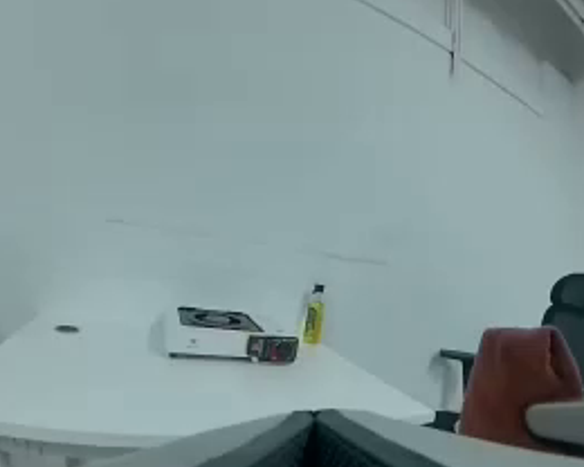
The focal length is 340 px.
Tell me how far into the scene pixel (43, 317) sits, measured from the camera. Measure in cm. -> 85.4
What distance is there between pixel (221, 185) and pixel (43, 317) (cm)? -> 67.4
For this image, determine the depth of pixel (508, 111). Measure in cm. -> 165.2
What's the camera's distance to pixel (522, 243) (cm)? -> 168.6
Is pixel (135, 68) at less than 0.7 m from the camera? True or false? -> false
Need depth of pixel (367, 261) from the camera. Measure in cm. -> 128.4
